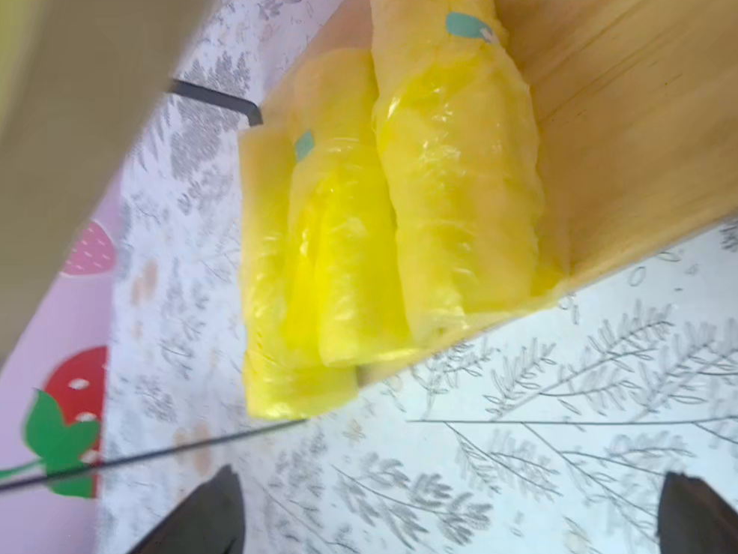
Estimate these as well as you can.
the teal sticker @ (462, 24) forward separation from the jaw tips along the gripper's pointing direction	13.0 cm
the yellow plastic roll @ (287, 390) offset left or right of the fingertips	7.3 cm to the left
the yellow plastic roll @ (287, 390) approach depth from fingertips	11.1 cm
sideways and up-down fingertip shift to the teal sticker @ (462, 24)	0.5 cm to the right, 6.8 cm up
